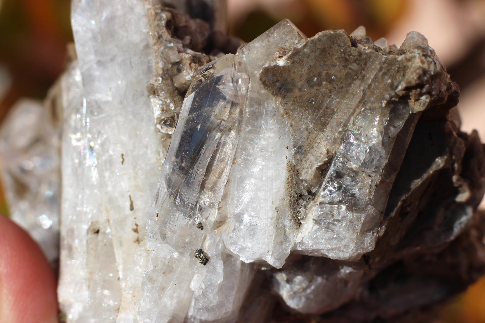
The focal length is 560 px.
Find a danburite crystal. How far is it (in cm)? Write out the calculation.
Location: (262, 164)
Edges: (256, 259), (274, 26)
Span in pixels = sqrt((274 - 256)**2 + (259 - 26)**2) = 234 px
Real span ~ 4.0 cm
Depth = focal length * real span / span in pixels = 560 * 4.0 / 234 = 9.6 cm
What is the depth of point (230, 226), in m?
0.097
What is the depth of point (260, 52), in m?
0.098
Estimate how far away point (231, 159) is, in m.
0.096
